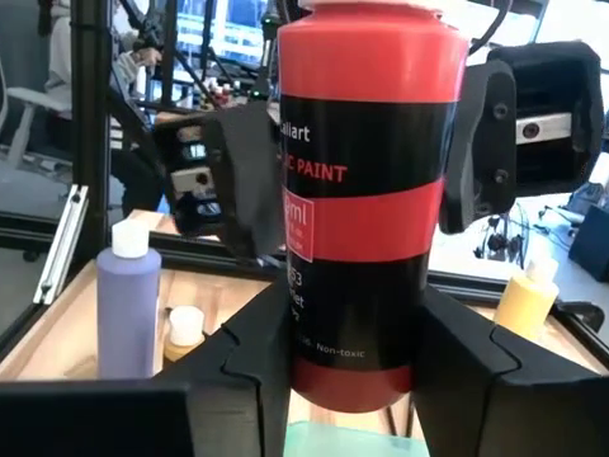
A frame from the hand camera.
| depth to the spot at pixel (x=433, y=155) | 7 centimetres |
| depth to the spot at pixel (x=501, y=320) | 47 centimetres |
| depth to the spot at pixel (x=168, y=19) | 166 centimetres |
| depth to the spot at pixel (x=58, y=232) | 51 centimetres |
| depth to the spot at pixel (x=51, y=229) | 59 centimetres |
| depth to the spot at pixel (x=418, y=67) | 6 centimetres |
